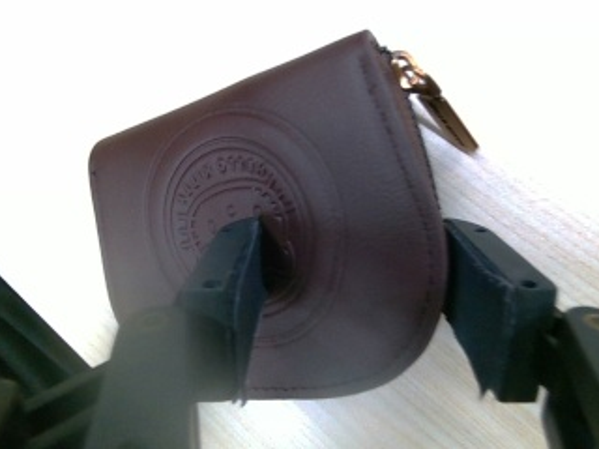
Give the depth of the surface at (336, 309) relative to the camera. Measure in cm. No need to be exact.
12cm
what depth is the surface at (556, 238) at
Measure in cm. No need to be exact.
11cm
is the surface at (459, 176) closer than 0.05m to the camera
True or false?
false
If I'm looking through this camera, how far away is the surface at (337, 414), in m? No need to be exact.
0.14m
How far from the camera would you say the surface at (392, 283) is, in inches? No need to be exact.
4in
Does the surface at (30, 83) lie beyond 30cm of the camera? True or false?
false
